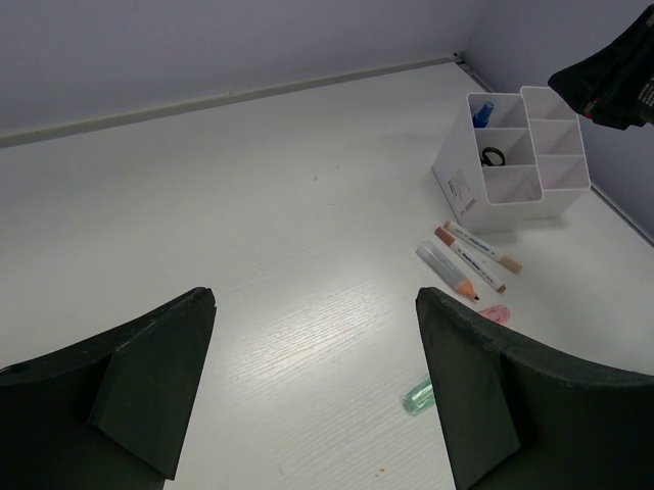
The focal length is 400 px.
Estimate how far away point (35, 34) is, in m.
0.472
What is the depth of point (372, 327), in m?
0.472
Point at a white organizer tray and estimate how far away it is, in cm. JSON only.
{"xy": [532, 127], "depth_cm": 58.6}
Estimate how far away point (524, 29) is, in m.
0.768
